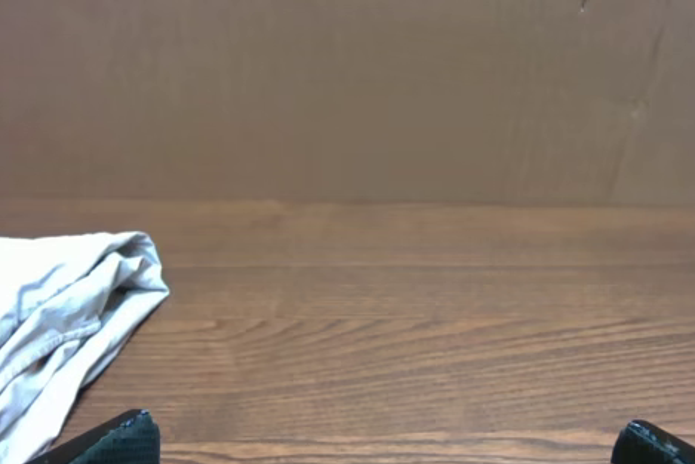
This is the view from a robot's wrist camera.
left or right of the jaws: the pale cloth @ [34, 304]
Answer: Left
What forward advance puts the fingertips level with the pale cloth (mm)?
Answer: 196 mm
